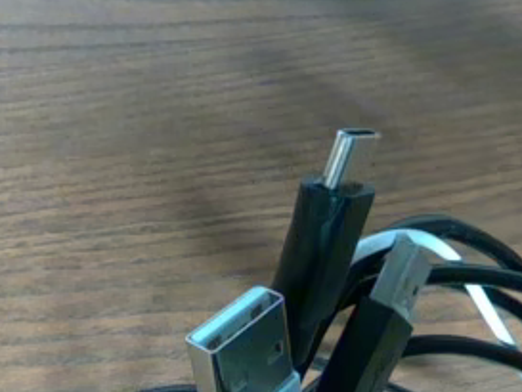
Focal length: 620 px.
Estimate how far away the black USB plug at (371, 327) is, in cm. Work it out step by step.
Physical span ≈ 1.1 cm
Opposite edges: (351, 317), (404, 343)
Span in pixels = √((404 − 351)² + (343 − 317)²) = 59 px
Depth = focal length × physical span / span in pixels = 620 × 1.1 / 59 = 11.6 cm
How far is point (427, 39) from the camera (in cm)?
33.9
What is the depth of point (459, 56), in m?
0.337
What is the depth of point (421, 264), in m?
0.111
